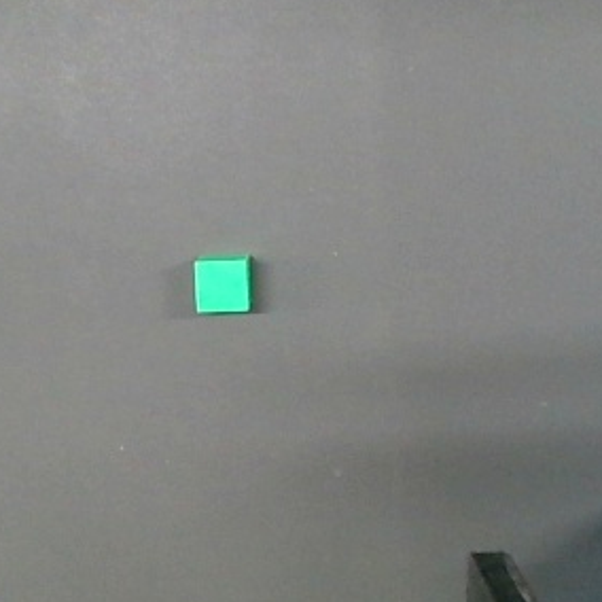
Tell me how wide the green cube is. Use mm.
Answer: 37
